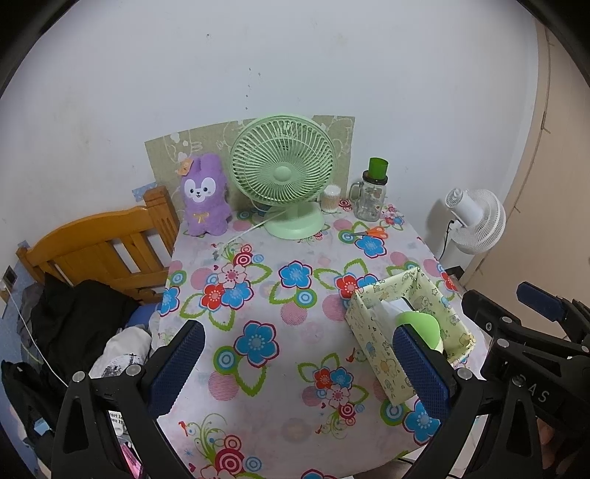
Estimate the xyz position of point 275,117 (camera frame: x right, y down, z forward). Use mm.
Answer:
(-40, -249, 348)

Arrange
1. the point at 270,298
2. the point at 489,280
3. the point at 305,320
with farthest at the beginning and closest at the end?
the point at 489,280
the point at 270,298
the point at 305,320

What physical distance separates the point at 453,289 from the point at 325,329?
351 mm

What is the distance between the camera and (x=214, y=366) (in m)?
0.362

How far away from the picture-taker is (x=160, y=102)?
0.399 meters

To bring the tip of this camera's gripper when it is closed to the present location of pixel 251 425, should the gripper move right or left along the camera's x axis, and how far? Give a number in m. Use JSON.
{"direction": "left", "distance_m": 0.075}

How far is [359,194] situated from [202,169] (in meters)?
0.439

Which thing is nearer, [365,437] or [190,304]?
[365,437]

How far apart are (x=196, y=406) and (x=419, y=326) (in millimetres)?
418

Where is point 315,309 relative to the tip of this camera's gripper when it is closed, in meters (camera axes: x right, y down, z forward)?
(0.036, 0.071, 0.322)

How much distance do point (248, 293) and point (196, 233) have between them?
26.2cm

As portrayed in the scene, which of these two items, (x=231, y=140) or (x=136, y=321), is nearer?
(x=231, y=140)

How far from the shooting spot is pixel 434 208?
34.46 inches

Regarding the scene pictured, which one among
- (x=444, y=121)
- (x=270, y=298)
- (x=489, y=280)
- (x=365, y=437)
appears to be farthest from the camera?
(x=489, y=280)

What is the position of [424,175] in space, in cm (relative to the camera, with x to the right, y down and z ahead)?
(49.3, -31.9, 73.8)

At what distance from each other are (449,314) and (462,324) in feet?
0.107

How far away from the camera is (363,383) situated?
0.341 meters

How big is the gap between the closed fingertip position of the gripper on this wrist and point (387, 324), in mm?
287

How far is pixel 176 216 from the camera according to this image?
64.2 centimetres

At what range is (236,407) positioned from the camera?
311 mm

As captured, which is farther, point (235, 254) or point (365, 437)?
point (235, 254)

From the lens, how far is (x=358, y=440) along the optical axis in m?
0.268

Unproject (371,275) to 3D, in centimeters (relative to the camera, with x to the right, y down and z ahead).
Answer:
(17.3, 4.3, 51.0)

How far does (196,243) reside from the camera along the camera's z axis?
1.948 ft

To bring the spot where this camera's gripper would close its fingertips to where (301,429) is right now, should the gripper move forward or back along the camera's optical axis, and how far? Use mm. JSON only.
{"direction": "forward", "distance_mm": 158}

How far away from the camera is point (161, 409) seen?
5.8 cm

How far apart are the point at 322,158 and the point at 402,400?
1.456ft
